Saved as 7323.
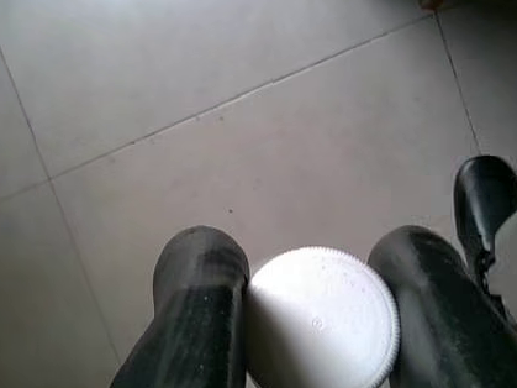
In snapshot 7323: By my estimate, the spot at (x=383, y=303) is 7.9 cm from the camera.
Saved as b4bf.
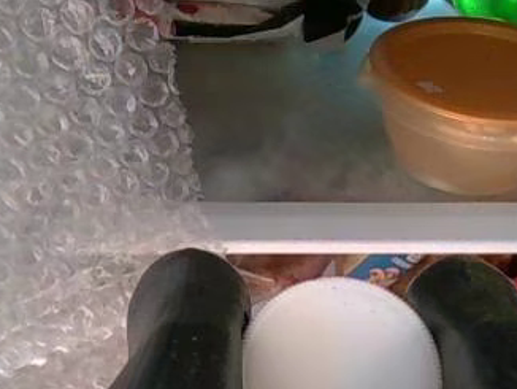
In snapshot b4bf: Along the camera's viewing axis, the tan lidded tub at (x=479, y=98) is 34.3 cm out.
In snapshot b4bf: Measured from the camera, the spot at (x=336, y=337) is 8.4 cm away.
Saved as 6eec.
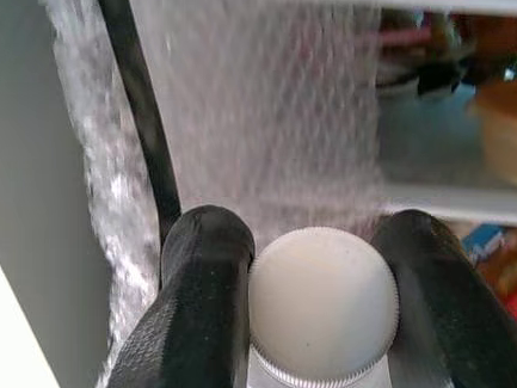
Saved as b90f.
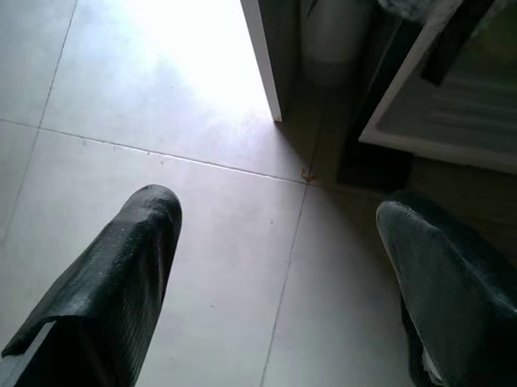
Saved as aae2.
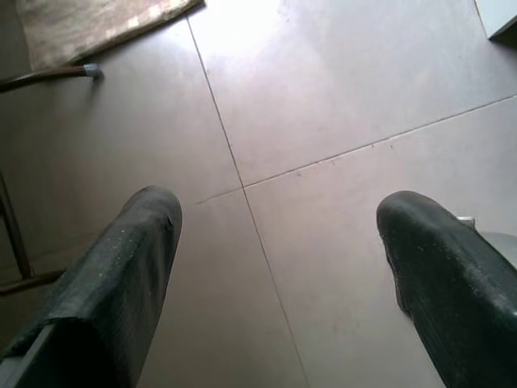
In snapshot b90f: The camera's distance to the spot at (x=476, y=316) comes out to 6.0 cm.
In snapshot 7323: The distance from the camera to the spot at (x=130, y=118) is 71.1 cm.
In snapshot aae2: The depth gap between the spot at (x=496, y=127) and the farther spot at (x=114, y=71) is 13.8 cm.
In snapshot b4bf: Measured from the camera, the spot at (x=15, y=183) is 18.8 cm away.
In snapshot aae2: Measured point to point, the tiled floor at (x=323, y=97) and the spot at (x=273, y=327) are 46.6 cm apart.
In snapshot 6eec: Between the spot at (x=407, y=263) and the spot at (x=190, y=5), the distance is 17.0 cm.
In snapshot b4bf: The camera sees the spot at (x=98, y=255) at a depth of 21.0 cm.
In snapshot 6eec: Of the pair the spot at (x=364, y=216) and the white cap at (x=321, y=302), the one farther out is the spot at (x=364, y=216).
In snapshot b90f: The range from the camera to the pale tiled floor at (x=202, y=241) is 62.3 cm.
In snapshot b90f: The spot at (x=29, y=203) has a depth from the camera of 69.0 cm.
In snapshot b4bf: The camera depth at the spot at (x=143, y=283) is 10.0 cm.
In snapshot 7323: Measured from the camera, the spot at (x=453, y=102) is 59.2 cm away.
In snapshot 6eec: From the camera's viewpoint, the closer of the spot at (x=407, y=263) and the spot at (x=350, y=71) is the spot at (x=407, y=263).
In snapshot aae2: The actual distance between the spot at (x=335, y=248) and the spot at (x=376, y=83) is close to 31.5 cm.
